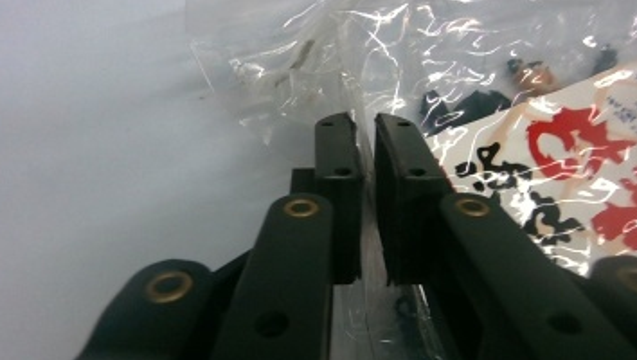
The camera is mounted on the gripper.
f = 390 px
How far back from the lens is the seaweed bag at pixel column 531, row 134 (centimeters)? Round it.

10 centimeters

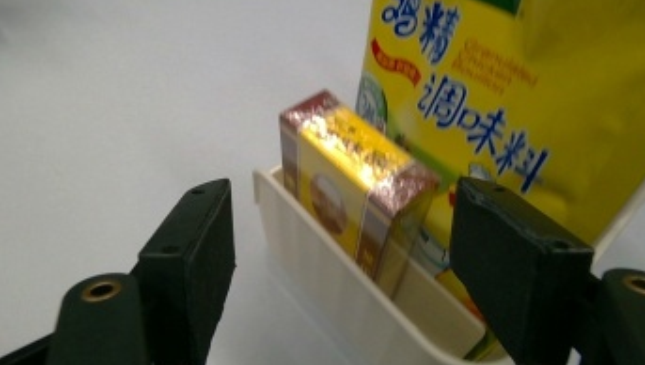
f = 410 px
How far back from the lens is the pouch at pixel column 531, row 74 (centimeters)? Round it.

13 centimeters

